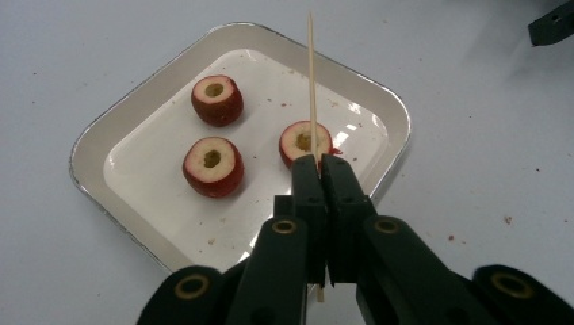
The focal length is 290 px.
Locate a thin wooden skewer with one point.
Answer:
(312,81)

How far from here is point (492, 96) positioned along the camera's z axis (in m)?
0.20

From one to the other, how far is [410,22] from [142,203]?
0.768 ft

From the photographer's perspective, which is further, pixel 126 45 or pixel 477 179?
pixel 126 45

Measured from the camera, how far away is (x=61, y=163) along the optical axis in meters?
0.18

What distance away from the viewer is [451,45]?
21.9 cm

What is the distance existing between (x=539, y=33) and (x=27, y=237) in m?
0.32

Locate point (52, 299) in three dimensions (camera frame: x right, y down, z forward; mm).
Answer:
(-114, 66, 141)

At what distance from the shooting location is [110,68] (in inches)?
8.38

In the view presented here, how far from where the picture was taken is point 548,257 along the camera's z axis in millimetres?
146

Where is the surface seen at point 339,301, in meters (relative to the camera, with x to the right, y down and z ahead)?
(0.024, 0.065, 0.138)

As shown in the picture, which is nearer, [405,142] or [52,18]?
[405,142]

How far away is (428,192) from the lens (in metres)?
0.16

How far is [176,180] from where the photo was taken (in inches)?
6.56

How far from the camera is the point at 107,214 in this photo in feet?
0.46

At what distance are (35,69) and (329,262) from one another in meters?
0.26

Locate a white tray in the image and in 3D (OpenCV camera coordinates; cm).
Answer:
(115, 122), at (-10.3, -2.4, 17.5)

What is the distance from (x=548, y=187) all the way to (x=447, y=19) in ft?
0.48

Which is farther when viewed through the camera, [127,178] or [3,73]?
[3,73]
